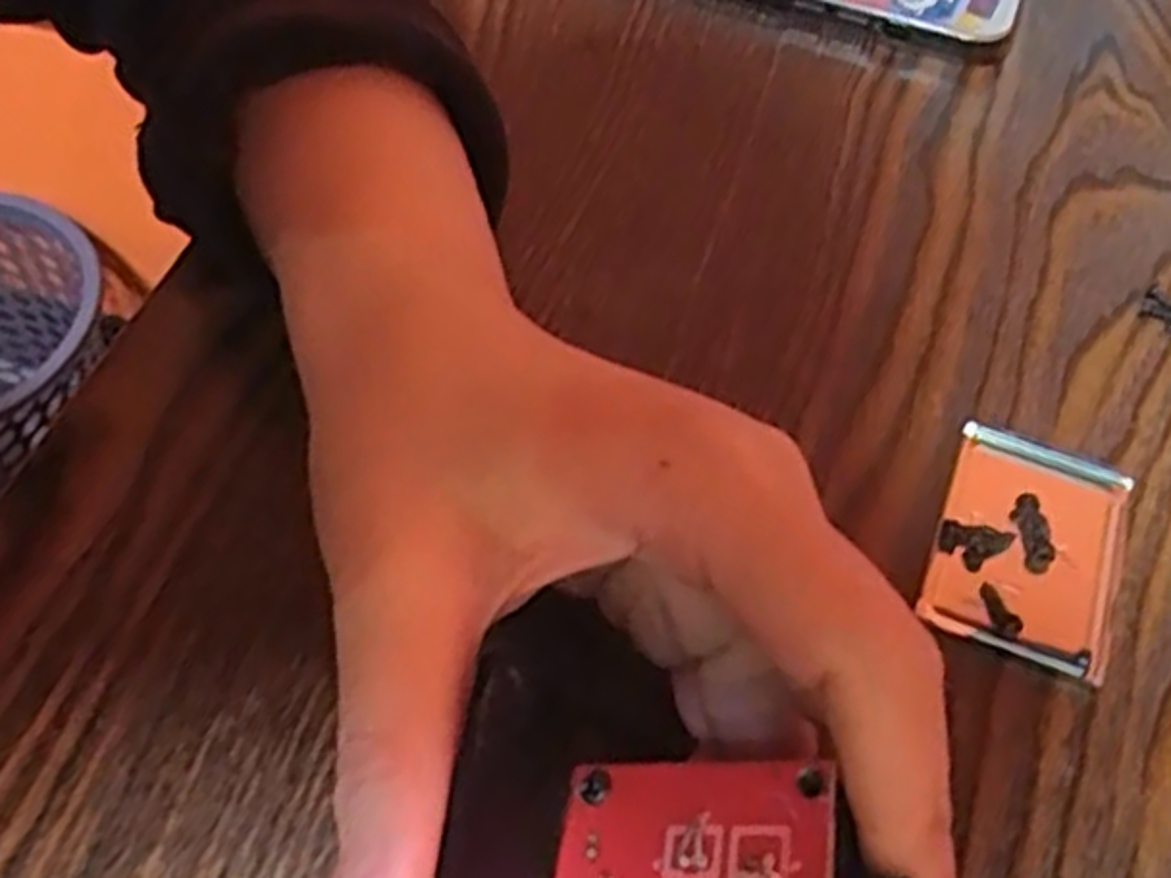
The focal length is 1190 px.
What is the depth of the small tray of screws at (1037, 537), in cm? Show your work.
Edges: (1056, 449), (1004, 652)
Physical size ≈ 4.4 cm
Size in pixels = sqrt((1056 - 1004)^2 + (652 - 449)^2) = 210 px
Distance from the camera = focal length * physical size / size in pixels = 1190 * 4.4 / 210 = 24.9 cm
